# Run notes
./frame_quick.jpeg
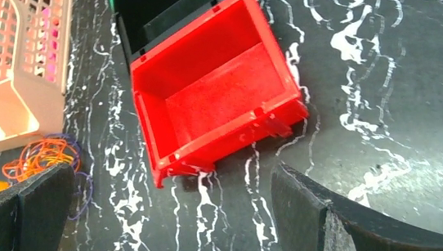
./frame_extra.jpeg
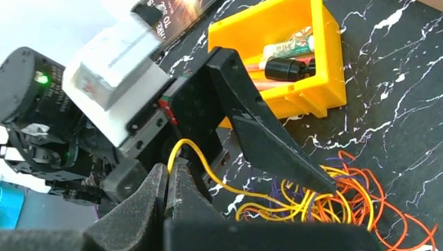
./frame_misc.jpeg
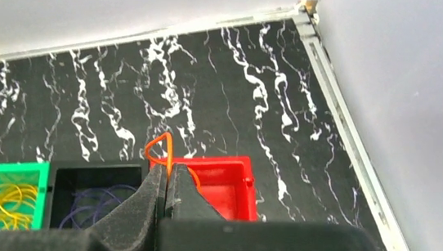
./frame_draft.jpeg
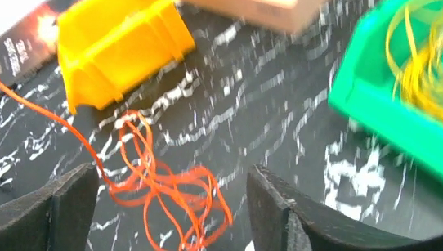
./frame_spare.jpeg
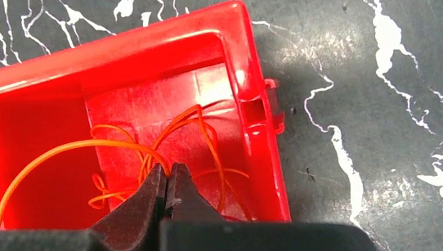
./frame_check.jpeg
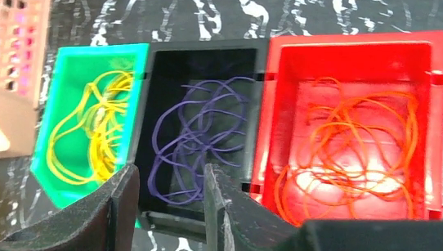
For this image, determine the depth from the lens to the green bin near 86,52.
It's roughly 370 millimeters from the lens.
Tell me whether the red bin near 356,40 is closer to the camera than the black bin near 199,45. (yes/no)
Yes
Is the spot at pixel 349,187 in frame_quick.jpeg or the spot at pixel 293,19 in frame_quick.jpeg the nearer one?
The spot at pixel 349,187 in frame_quick.jpeg, it seems.
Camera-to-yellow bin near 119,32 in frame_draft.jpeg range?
The depth is 372 millimeters.
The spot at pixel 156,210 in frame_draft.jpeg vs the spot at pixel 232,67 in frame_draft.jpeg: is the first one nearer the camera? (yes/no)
Yes
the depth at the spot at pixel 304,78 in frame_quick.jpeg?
362 millimeters.
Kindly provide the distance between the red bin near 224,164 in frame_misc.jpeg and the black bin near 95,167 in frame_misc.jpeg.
Roughly 156 millimeters in a straight line.
